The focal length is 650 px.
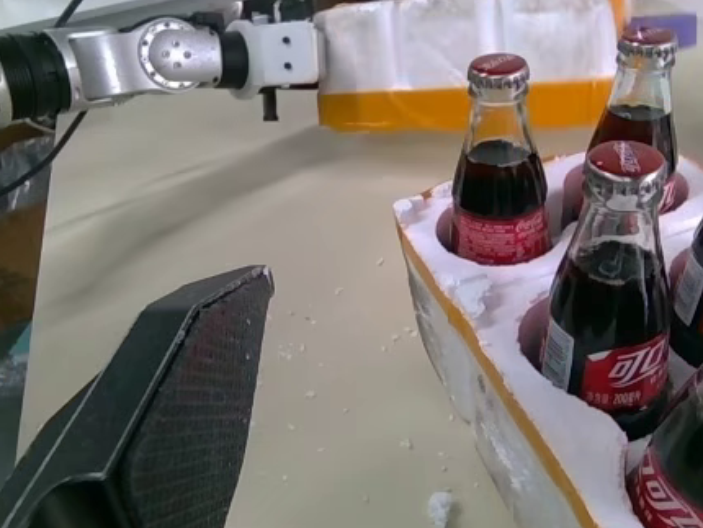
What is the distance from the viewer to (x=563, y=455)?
0.719 ft

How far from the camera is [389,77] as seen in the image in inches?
20.30

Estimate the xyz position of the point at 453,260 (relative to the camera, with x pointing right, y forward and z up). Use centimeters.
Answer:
(5.0, 31.2, 0.2)

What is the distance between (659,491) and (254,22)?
0.446 meters

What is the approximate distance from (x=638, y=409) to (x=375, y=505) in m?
0.137

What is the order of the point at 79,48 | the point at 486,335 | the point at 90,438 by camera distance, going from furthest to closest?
1. the point at 79,48
2. the point at 486,335
3. the point at 90,438

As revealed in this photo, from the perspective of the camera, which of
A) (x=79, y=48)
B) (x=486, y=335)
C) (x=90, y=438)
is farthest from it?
(x=79, y=48)

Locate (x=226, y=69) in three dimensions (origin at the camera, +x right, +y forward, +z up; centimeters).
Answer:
(-9.5, 49.8, 14.9)

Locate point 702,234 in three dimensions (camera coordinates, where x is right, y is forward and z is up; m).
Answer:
(0.148, 0.260, 0.012)

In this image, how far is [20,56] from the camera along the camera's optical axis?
1.418 feet

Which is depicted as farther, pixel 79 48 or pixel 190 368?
pixel 79 48

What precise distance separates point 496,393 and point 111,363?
21.6 cm

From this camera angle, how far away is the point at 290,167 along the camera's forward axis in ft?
1.980

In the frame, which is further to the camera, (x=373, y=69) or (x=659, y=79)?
(x=373, y=69)

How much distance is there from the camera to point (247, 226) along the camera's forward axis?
0.538 m

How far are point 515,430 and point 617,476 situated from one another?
0.168 feet

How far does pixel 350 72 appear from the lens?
52.2 cm

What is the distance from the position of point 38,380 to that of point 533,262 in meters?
0.325

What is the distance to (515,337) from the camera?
0.267 m

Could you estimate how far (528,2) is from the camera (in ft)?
1.588

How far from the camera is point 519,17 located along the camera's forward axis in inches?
19.16

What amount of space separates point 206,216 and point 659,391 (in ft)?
1.320

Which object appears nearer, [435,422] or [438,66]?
[435,422]
